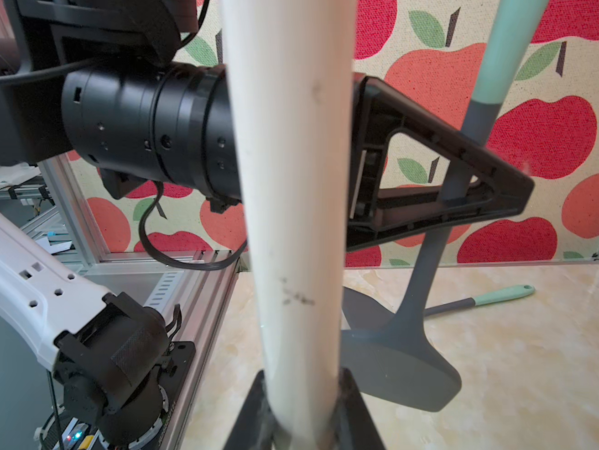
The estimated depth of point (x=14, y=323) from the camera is 11 in.
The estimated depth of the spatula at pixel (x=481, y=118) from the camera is 4 in.
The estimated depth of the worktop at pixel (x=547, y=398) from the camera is 14 in.
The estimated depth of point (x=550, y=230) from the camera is 23 in.
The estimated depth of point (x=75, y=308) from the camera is 11 in.
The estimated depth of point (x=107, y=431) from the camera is 12 in.
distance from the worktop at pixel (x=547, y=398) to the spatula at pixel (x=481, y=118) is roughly 16 in
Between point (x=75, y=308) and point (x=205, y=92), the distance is 11 in.
